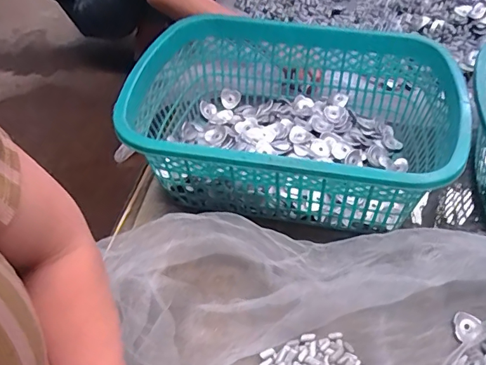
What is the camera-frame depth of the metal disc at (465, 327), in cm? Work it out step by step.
Opposite edges: (463, 311), (463, 342)
Physical size parallel to the image plane ≈ 3.8 cm
Apparent size = 342 - 311 = 31 px
Focal length ≈ 460 px
Distance from the camera = focal length * physical size / apparent size = 460 * 3.8 / 31 = 56.4 cm
